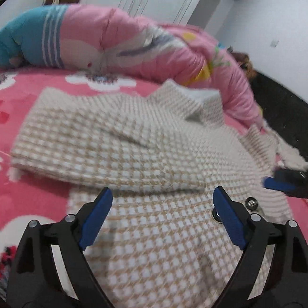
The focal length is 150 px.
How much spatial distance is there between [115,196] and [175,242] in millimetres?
84

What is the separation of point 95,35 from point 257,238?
0.629 m

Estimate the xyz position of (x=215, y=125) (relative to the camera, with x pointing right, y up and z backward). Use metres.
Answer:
(0.194, 0.091, -0.422)

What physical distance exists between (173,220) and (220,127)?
37.1 centimetres

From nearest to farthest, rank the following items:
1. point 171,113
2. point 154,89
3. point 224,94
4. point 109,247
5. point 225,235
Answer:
point 109,247
point 225,235
point 171,113
point 154,89
point 224,94

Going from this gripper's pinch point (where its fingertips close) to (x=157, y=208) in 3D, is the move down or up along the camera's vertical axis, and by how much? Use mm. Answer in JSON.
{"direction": "down", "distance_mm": 31}

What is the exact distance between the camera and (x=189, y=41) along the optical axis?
50.7 cm

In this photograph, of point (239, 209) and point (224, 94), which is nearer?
point (239, 209)

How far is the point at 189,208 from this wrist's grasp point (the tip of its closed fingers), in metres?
0.067

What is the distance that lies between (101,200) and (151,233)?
81 mm

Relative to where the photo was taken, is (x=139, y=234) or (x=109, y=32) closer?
(x=139, y=234)

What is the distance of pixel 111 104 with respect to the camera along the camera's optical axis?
0.286m

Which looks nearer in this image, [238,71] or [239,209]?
[239,209]

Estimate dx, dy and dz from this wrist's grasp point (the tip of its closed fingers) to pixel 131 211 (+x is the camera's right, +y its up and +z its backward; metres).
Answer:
(-0.033, -0.030, -0.018)

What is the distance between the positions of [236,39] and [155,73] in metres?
1.668

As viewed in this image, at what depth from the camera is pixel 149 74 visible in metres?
0.558

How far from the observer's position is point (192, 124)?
35.4 centimetres

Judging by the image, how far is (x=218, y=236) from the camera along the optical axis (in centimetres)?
15.2

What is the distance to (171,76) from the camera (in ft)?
1.896

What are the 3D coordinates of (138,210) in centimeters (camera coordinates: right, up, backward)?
(-1.8, -6.3, -15.2)

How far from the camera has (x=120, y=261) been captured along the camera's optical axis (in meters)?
0.106

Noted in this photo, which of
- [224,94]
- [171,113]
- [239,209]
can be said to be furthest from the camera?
[224,94]

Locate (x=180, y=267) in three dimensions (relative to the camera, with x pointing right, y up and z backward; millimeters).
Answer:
(25, -118, -114)

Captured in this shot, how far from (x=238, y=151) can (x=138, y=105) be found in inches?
11.22

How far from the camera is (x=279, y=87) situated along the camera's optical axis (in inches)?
28.05

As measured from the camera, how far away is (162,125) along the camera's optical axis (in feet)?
0.959

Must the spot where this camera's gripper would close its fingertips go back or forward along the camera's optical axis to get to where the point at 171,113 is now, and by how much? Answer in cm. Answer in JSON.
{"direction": "forward", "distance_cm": 22.3}
